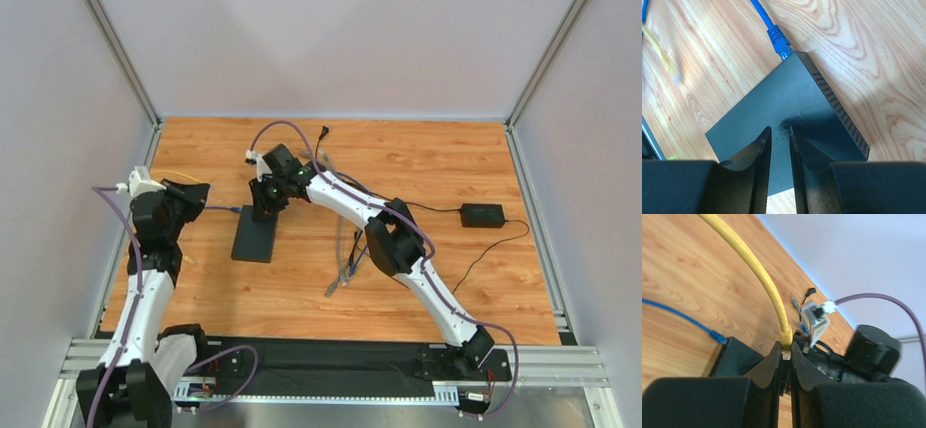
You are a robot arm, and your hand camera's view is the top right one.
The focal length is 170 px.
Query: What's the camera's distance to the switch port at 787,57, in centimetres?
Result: 13.7 cm
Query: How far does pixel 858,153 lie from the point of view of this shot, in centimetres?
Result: 12.4 cm
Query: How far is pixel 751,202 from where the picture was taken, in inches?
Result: 2.5 in
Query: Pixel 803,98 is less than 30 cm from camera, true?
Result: yes
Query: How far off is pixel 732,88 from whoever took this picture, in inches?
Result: 8.3 in
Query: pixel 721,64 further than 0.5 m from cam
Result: no
